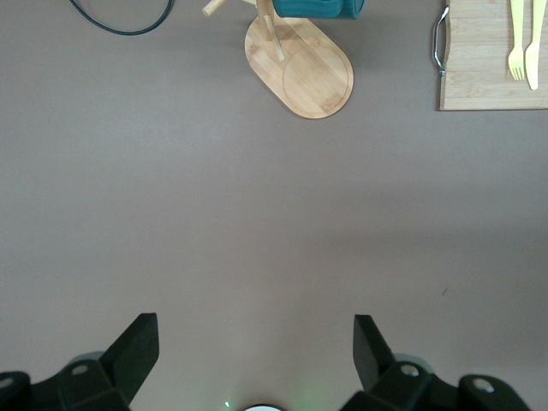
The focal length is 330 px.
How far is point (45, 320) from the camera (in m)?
0.69
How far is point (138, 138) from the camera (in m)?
0.63
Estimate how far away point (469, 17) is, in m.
0.58
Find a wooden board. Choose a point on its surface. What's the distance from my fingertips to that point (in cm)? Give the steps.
Where the fingertips would meet: at (255, 334), depth ≈ 16.4 cm
Wooden board: at (312, 79), depth ≈ 60.1 cm
Forward = object depth - fingertip depth = 60.1 - 16.4 = 43.7 cm
Right of the fingertips ≈ 7.6 cm
Down from the fingertips ≈ -29.8 cm
Straight-line distance = sqrt(forward^2 + right^2 + down^2) = sqrt(43.7^2 + 7.6^2 + (-29.8)^2) = 53.4 cm
